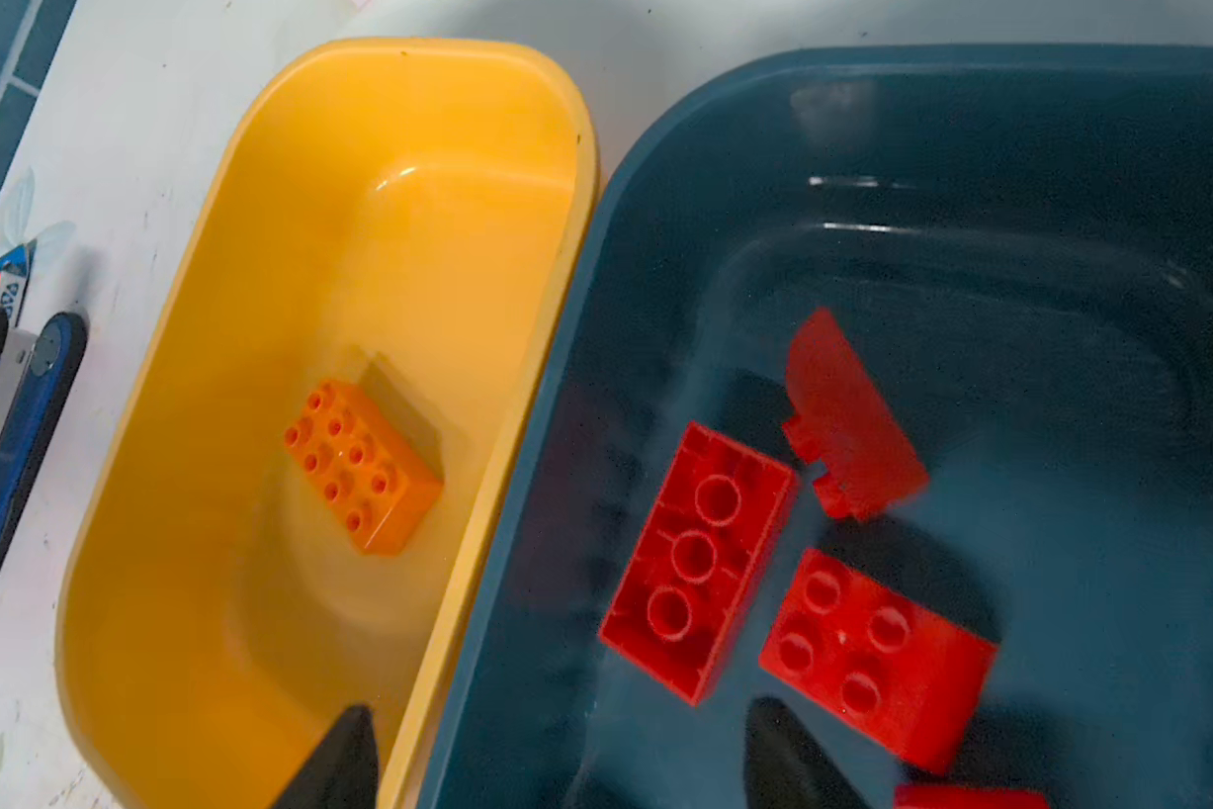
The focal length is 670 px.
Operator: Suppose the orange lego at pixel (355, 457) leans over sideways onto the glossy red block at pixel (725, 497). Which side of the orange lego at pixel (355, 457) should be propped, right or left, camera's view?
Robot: right
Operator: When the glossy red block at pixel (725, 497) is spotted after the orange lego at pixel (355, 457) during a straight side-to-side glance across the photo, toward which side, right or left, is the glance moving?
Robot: right
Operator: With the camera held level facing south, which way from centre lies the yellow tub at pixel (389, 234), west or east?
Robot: east
